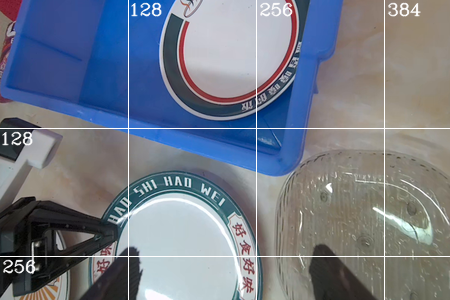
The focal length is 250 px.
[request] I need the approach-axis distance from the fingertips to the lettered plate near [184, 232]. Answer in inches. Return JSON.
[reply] {"result_in": 5.1}
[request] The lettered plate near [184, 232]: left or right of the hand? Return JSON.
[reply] {"result": "left"}
